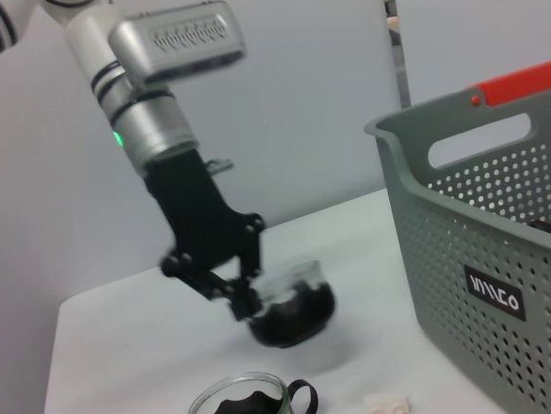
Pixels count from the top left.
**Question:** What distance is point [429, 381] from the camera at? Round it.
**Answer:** 18in.

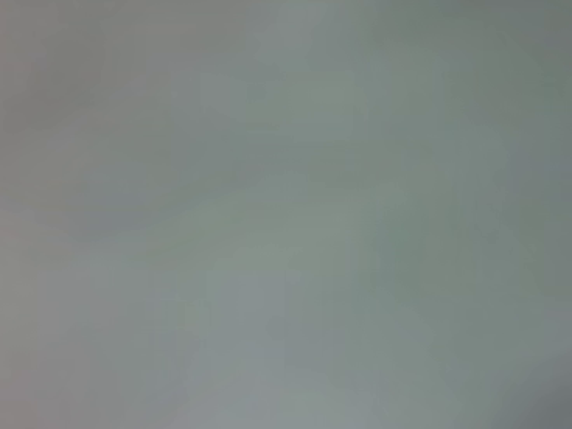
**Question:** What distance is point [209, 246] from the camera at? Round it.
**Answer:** 9in.

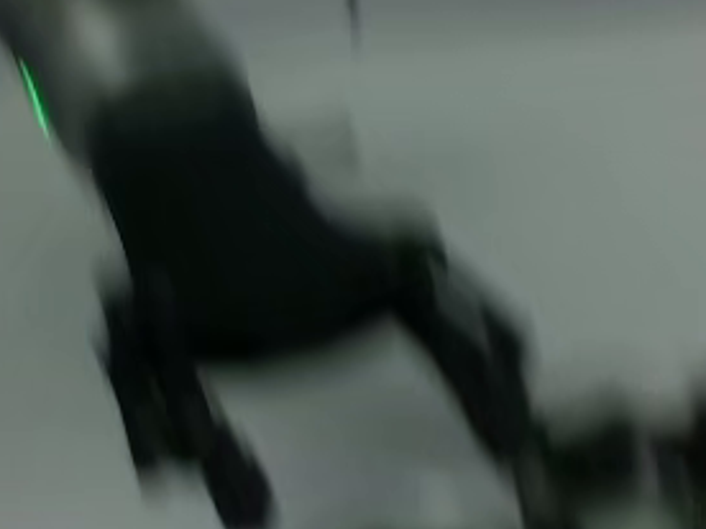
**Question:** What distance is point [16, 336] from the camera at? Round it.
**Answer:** 21in.

